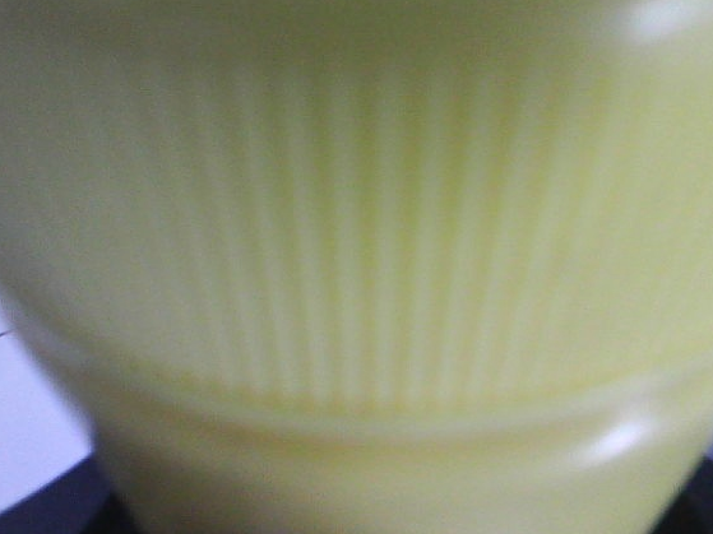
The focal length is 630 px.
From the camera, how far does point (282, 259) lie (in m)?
0.133

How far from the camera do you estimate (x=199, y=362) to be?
0.101 metres

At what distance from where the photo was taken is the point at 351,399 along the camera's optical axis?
0.103 metres

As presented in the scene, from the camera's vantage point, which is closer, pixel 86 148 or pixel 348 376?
pixel 348 376

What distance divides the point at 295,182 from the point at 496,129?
47 mm

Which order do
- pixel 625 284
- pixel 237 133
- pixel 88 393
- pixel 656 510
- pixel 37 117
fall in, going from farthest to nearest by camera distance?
pixel 625 284 > pixel 237 133 > pixel 37 117 > pixel 88 393 > pixel 656 510

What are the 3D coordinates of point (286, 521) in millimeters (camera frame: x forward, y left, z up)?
(74, 8, -29)

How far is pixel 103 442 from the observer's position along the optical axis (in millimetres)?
75

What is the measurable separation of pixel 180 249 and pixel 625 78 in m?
0.108

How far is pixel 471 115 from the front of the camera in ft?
0.293

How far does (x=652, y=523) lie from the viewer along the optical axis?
0.217ft

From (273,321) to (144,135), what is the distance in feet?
0.202

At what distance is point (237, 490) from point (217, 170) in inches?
3.42

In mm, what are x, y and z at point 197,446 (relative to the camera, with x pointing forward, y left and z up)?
(87, 22, -24)

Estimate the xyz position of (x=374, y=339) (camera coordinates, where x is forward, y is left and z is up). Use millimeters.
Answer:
(101, -3, -12)

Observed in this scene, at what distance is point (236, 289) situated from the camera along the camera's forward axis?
12.7 centimetres

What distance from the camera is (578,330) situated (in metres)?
0.129

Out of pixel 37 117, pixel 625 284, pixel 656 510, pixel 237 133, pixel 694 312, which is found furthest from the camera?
pixel 694 312

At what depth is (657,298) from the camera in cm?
19.7

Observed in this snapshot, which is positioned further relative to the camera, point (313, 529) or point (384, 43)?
point (384, 43)

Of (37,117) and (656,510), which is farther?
(37,117)

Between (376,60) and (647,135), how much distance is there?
0.237 feet

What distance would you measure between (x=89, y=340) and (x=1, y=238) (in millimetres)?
52
